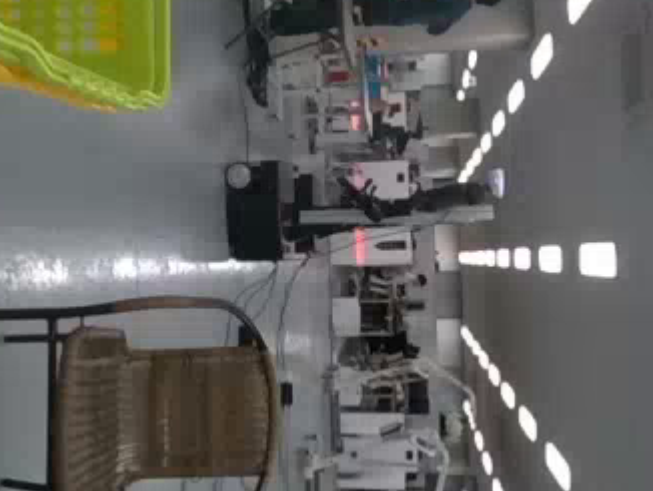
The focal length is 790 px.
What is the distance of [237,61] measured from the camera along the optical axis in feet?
16.301

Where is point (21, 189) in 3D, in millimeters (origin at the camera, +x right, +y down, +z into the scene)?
(-865, -159, 2160)

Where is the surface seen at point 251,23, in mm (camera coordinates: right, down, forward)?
(-509, -1494, 5222)

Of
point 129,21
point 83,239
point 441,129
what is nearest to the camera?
point 129,21

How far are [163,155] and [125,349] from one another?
5.771 ft

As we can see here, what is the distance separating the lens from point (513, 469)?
329.14 inches

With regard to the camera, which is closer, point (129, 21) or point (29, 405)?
point (129, 21)

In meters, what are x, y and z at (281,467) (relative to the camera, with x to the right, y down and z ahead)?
(-0.366, 1.745, 6.237)

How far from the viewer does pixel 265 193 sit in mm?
4557

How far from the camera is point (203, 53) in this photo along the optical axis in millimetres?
4166

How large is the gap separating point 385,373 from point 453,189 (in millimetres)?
3756

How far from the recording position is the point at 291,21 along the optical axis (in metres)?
5.567

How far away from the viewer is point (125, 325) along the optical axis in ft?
9.599

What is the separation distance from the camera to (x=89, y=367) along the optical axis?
1629mm

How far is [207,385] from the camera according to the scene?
1929 mm

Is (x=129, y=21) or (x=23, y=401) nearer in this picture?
(x=129, y=21)

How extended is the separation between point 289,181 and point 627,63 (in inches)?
98.16

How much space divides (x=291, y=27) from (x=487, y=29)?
8.729 feet

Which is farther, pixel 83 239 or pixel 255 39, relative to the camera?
pixel 255 39

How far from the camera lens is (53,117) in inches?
93.70

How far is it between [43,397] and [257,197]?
96.33 inches

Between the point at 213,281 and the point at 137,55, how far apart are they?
3783 millimetres

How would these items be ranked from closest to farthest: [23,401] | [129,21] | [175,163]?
[129,21] < [23,401] < [175,163]
